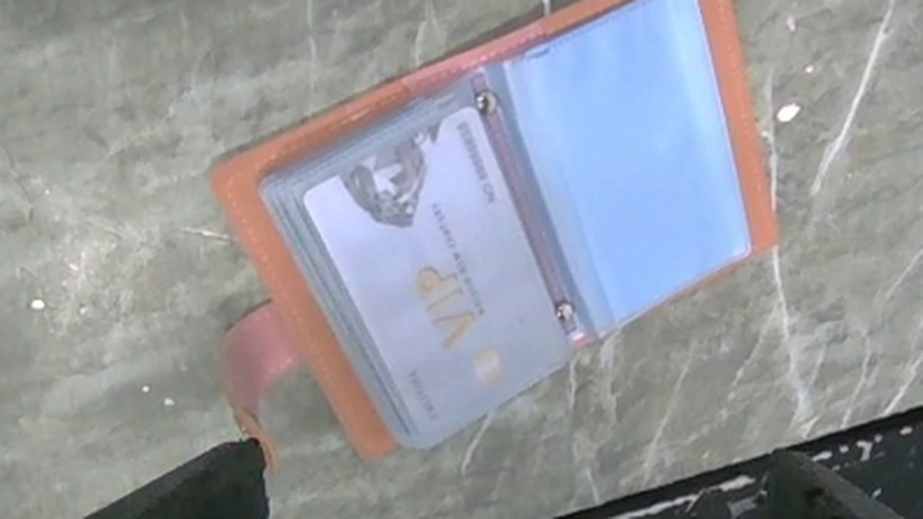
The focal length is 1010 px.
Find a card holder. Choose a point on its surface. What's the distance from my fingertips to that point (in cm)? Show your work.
Where the fingertips would meet: pixel (511, 466), depth ~ 14.9 cm
Card holder: pixel (524, 192), depth ~ 29.8 cm
Ahead = object depth - fingertip depth = 29.8 - 14.9 = 14.9 cm
Right of the fingertips ~ -0.2 cm
Down from the fingertips ~ -6.4 cm
Straight-line distance = sqrt(ahead**2 + right**2 + down**2) = sqrt(14.9**2 + (-0.2)**2 + (-6.4)**2) = 16.2 cm
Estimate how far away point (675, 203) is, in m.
0.314
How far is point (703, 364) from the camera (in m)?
0.363
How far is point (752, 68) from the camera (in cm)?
32.1
